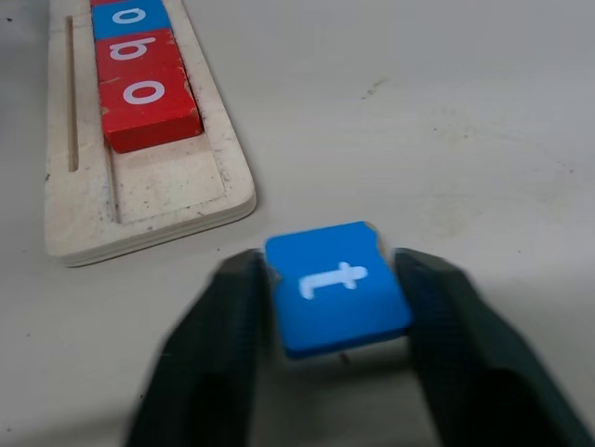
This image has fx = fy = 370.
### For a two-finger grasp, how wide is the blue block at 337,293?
It's about 3.1 centimeters across.

